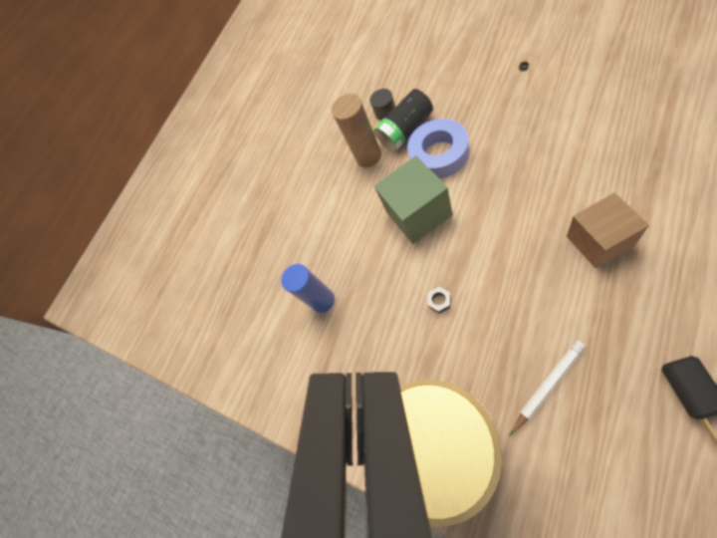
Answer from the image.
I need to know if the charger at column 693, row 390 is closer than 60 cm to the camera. yes
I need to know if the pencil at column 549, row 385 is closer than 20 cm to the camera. no
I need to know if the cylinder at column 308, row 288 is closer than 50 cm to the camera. yes
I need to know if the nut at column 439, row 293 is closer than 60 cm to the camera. yes
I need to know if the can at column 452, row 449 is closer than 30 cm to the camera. yes
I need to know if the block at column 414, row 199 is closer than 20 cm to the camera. no
